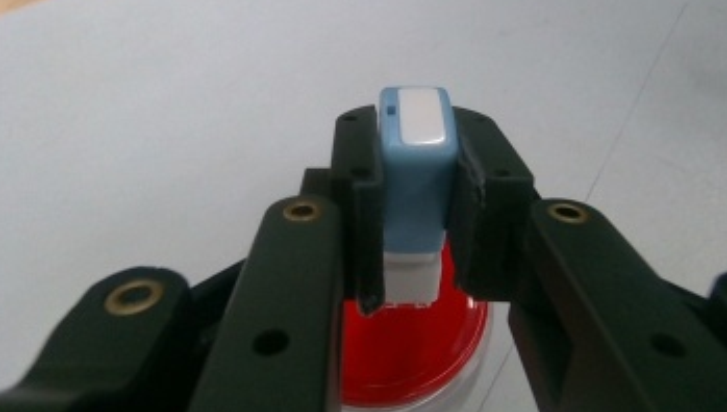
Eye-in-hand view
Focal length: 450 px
Based on this photo, what's the distance between the point at 373,207 and the point at 205,323? In inches, please.

about 1.3 in

The point at 373,207 is how far from the camera? In inches, please.

about 3.2 in

Let me know the depth of the point at 536,331. In inches, please.

about 3.1 in

How much extra distance from the camera does the point at 634,53 have compared with the point at 119,209? In inches, please.

about 3.9 in

Which would the camera see as farther away: the point at 15,246 or the point at 723,188?

the point at 723,188

camera to the point at 205,323 distance pls
In inches, please.

about 2.8 in

How much is the distance from the point at 15,246 to the point at 536,331? In inches, please.

about 6.7 in

